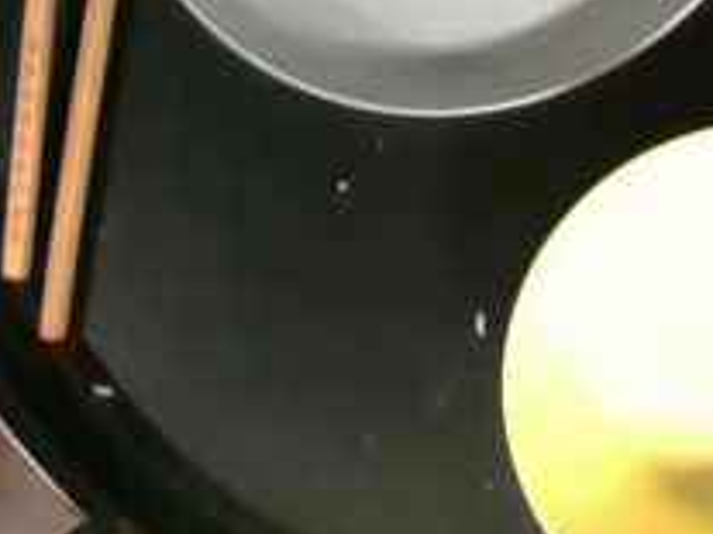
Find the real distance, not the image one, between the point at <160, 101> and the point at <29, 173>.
~45 millimeters
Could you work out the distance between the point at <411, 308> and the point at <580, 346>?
56 millimeters
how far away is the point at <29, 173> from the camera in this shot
Roughly 336 millimeters from the viewpoint.
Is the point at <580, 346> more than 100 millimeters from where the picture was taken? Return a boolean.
True
